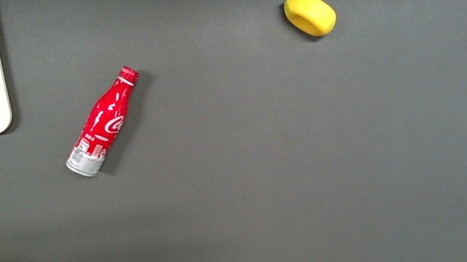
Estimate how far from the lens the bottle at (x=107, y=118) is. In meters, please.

~0.532m

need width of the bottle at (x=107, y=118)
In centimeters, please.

~5.1cm

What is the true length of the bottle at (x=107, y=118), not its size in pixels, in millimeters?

~190mm

